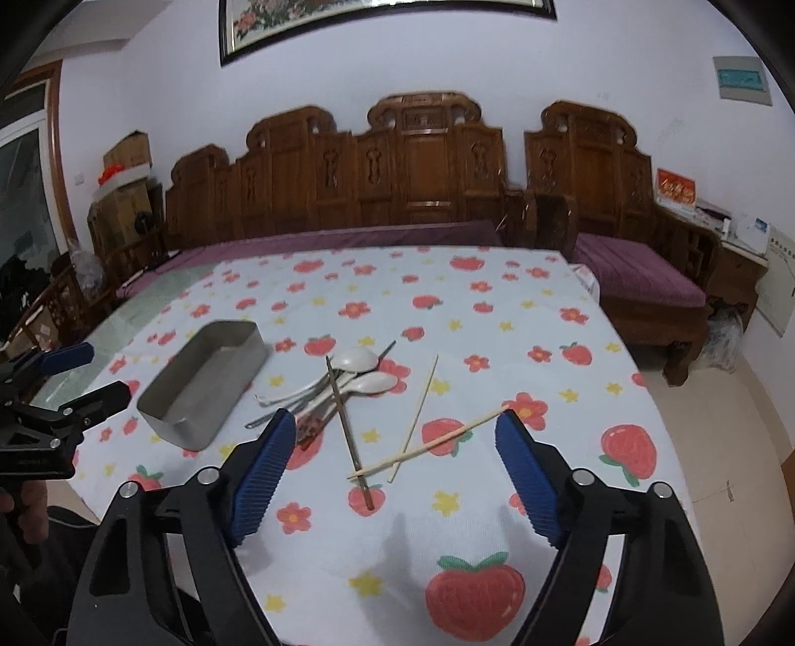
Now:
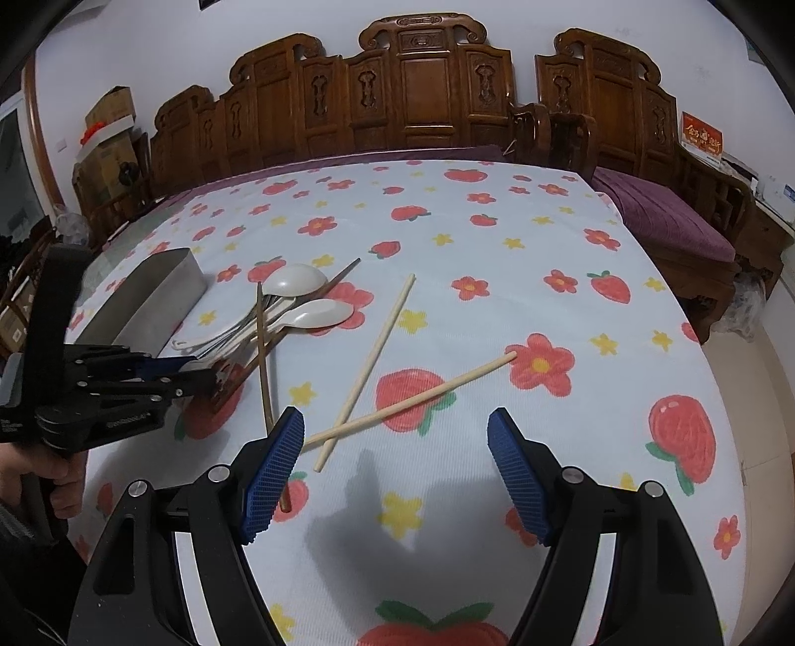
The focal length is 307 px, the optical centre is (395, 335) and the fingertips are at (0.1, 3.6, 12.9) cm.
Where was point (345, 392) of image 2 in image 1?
[401, 434]
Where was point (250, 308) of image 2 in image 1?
[320, 378]
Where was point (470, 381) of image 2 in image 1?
[481, 424]
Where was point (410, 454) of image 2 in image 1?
[448, 468]
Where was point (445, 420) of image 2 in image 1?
[468, 447]
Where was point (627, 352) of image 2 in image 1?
[586, 399]
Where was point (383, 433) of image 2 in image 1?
[430, 457]
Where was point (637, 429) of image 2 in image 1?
[592, 447]
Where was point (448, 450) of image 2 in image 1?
[471, 464]
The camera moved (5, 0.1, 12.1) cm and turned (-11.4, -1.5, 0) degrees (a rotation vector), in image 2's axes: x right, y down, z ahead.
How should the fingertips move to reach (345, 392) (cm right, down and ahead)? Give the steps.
Match in image 1: (401, 434)
Lens distortion: small
Without the rotation = (401, 434) rotated by (11.4, 1.5, 0) degrees = (409, 370)
Shift in x = 409 - 345 = 64 px
Pixels from centre = 409 - 395 = 14 px
Depth = (focal length · move right - pixels from centre · move ahead) / shift = (307 · 5 - 14 · 12.1) / 64 = (1535 - 169.4) / 64 = 1365.6 / 64 = 21.3 cm
Right of the camera ≈ -3.6 cm
Down from the camera ≈ 4.1 cm
From the fingertips = (right, down, depth) - fingertips = (-3.6, 4.1, 21.3) - (0.1, 3.6, 12.9) = (-3.7, 0.5, 8.4) cm
Between the fingers? no
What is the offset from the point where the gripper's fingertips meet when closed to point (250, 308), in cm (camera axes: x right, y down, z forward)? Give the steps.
Match in image 1: (320, 378)
Lens distortion: too large to triangulate
Depth by eye ≈ 27.4 cm
Right of the camera ≈ -14.1 cm
Down from the camera ≈ -2.6 cm
From the fingertips = (right, down, depth) - fingertips = (-14.1, -2.6, 27.4) - (0.1, 3.6, 12.9) = (-14.2, -6.2, 14.5) cm
Between the fingers? no
